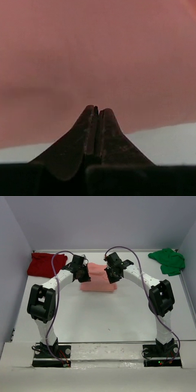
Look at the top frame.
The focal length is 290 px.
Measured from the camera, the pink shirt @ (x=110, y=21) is 19.5 centimeters away.
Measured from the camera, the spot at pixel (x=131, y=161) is 8.0 centimeters away.
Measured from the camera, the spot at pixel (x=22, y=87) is 19.3 centimeters away.
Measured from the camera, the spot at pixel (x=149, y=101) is 22.1 centimeters away.
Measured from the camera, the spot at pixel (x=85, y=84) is 20.4 centimeters away.
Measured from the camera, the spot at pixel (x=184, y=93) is 22.4 centimeters away.
